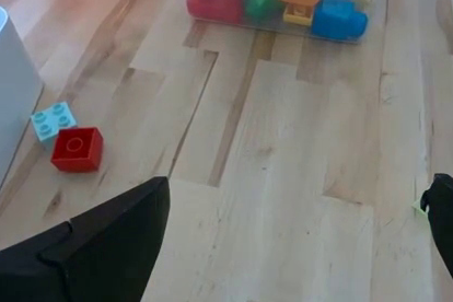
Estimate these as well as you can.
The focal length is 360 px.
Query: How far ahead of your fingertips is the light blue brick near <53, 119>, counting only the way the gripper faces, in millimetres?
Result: 198
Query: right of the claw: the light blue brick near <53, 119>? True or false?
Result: False.
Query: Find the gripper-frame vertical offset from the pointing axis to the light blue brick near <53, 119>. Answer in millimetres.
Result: down: 44
